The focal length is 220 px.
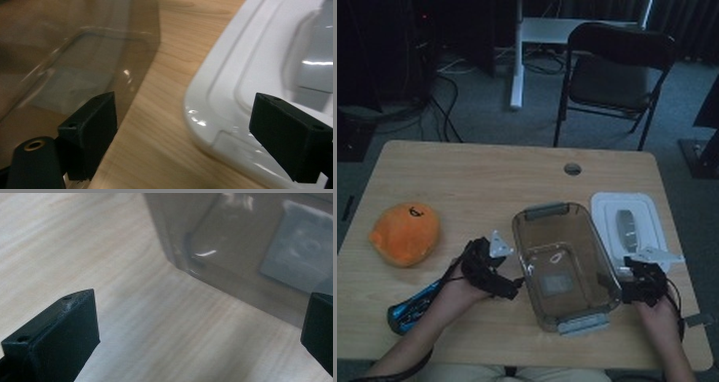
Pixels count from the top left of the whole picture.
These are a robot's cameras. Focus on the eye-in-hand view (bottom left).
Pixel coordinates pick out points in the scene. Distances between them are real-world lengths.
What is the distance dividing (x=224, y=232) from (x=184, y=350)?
0.313ft

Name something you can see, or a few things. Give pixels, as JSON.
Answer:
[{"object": "clear container", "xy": [290, 235]}]

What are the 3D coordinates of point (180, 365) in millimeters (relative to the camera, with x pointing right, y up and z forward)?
(9, -47, 133)

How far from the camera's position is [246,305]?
14.5 centimetres

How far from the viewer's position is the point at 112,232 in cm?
18.2

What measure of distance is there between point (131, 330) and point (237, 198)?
138 millimetres

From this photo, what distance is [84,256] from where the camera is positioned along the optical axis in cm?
17.4

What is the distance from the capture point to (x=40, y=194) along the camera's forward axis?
0.21 m

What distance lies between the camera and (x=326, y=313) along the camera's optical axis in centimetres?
7.5

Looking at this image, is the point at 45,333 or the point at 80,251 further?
the point at 80,251

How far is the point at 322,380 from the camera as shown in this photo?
12.1 centimetres

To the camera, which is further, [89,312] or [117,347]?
[117,347]

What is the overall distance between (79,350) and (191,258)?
4.28 inches

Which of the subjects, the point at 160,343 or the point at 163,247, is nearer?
the point at 160,343

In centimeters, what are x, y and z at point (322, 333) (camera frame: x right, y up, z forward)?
(5.7, -1.7, 7.7)

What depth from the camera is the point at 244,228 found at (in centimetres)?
17.2

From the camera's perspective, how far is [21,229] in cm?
19.2

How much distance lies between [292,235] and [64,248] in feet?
0.58
